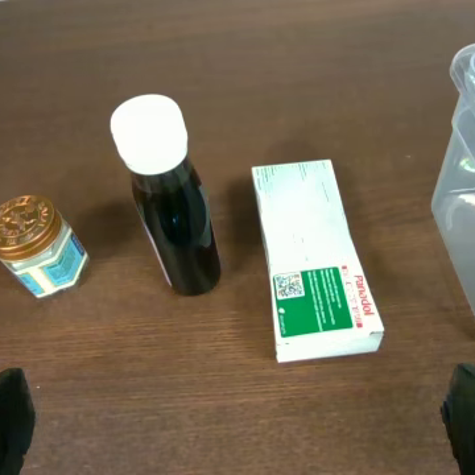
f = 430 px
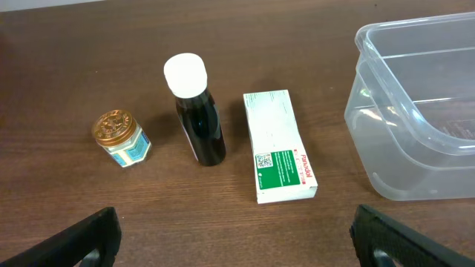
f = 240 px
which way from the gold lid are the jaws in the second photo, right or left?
Right.
